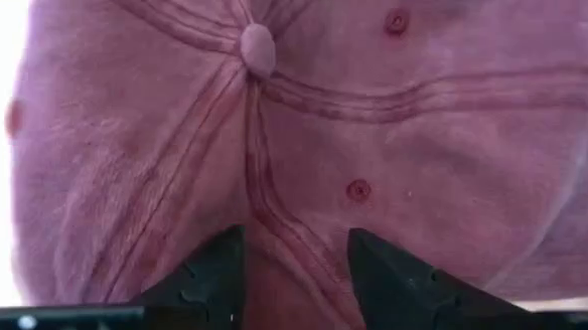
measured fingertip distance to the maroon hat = 1.9 inches
